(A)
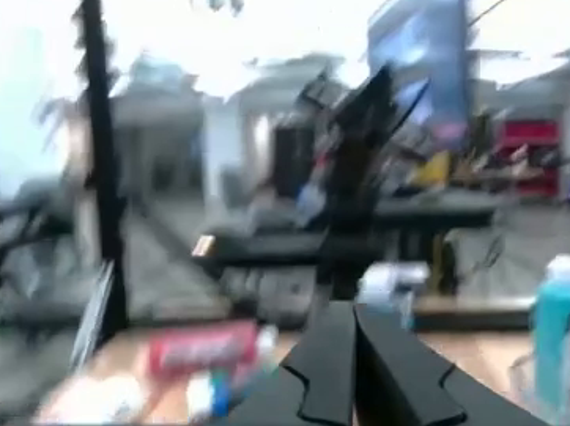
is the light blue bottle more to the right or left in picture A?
Right.
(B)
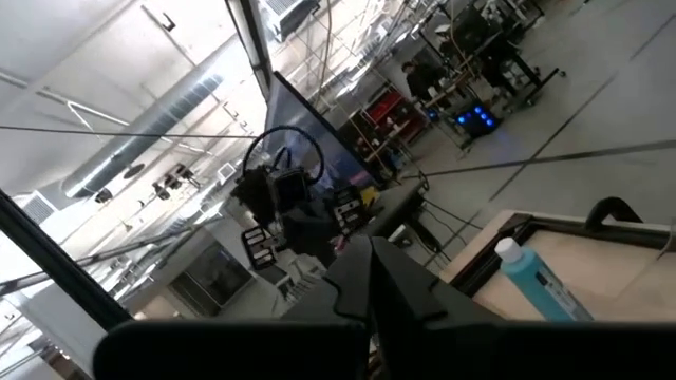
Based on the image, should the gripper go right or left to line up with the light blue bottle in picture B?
Right.
